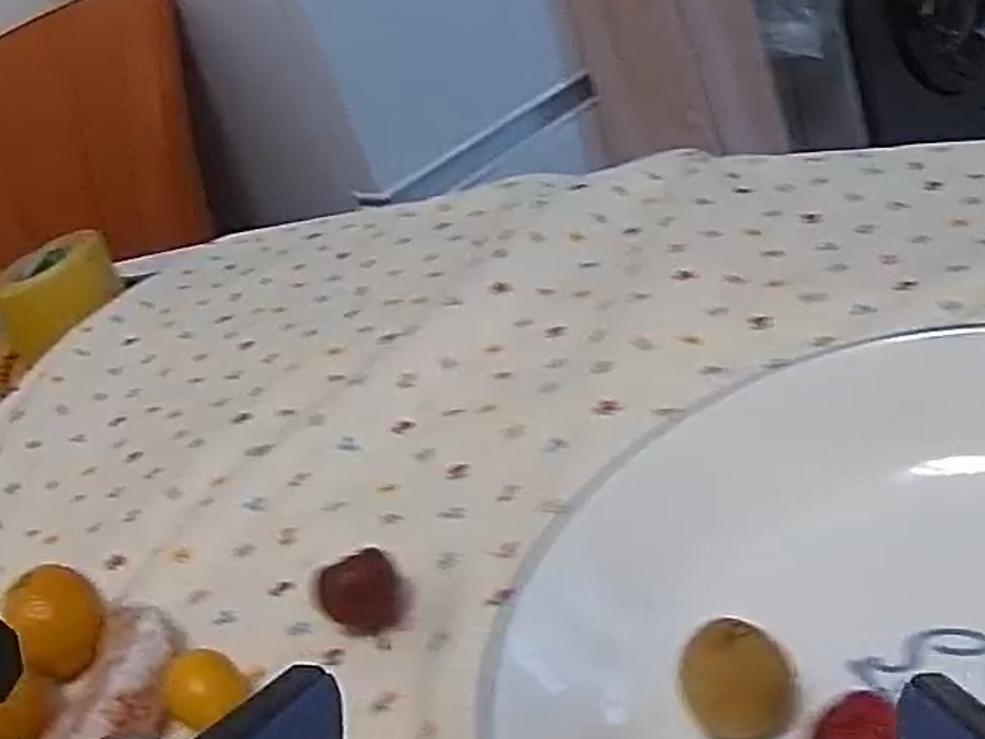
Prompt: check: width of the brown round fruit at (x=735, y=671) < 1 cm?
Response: No.

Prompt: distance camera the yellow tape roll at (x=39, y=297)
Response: Around 0.581 m.

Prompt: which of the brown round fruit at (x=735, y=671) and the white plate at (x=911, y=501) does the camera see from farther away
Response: I'd go with the white plate.

